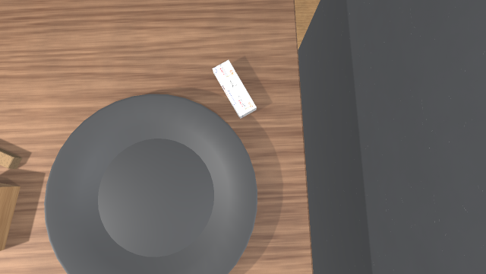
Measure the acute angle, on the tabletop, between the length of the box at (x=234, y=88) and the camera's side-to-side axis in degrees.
60 degrees
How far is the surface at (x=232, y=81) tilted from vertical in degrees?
90 degrees
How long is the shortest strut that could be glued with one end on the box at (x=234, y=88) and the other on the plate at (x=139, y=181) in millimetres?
21 mm
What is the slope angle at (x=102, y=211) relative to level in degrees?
2 degrees
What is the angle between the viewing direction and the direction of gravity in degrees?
8 degrees
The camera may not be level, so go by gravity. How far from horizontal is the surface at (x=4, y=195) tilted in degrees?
90 degrees
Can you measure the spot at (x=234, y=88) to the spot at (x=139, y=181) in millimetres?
175 mm
